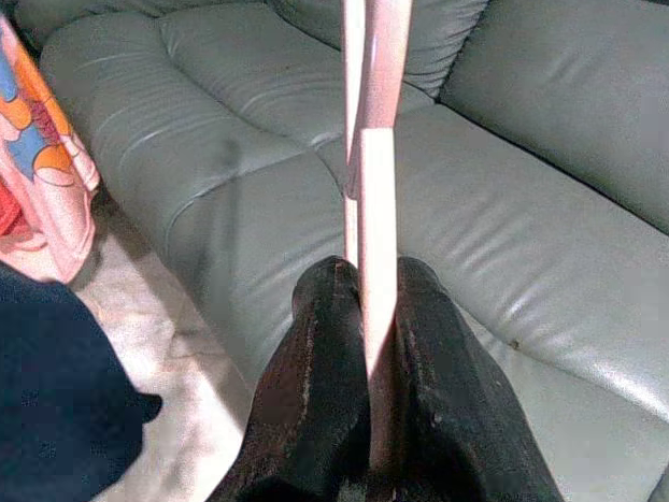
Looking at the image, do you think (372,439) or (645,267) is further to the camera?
(645,267)

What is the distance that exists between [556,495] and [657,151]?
0.655m

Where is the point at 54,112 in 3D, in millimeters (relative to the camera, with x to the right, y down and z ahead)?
(-412, -204, 626)

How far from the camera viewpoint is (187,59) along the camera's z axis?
2.617ft

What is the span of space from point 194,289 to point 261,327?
121mm

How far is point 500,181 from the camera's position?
0.604m

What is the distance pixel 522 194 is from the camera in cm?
58.9

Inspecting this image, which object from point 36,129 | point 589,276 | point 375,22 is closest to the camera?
point 375,22

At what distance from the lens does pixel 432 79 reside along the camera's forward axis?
0.786 m

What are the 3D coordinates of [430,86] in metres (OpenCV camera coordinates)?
(0.175, -0.301, 0.790)

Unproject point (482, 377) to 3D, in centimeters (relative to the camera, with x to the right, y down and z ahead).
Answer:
(2.1, 1.8, 6.3)

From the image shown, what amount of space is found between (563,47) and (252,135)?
1.568 feet

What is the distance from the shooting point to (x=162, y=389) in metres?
0.830

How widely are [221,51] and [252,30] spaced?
0.097 metres

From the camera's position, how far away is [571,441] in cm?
37.5

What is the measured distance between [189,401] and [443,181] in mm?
614

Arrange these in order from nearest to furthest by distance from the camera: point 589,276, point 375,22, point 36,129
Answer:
point 375,22, point 589,276, point 36,129

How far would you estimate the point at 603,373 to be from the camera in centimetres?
42.5

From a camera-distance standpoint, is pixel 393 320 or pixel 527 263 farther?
pixel 527 263

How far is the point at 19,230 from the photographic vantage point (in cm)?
71.2

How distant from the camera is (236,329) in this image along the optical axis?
46.1 cm

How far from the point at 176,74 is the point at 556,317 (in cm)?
71.9

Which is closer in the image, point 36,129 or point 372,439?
point 372,439
